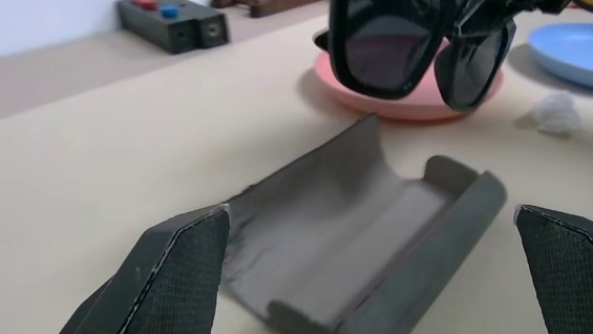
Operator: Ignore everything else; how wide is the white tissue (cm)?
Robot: 3.3 cm
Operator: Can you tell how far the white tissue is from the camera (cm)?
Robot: 34.5 cm
